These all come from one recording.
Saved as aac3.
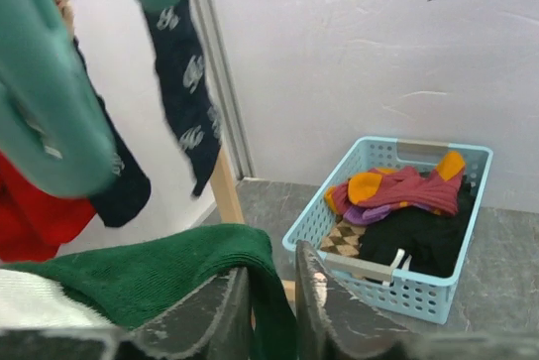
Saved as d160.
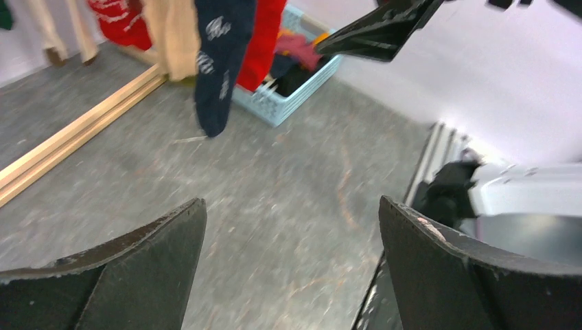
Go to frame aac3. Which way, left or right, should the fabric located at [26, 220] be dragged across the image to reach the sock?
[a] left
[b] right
[b] right
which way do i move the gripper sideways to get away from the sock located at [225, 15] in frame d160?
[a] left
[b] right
[b] right
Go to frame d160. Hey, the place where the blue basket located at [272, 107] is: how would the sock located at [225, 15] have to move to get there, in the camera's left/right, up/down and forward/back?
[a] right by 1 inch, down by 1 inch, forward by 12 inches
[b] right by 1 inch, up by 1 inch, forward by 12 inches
[a] right by 1 inch, down by 1 inch, forward by 12 inches
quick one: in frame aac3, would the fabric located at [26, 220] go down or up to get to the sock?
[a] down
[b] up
[b] up
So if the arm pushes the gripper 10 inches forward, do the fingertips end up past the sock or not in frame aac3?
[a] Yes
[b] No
[a] Yes
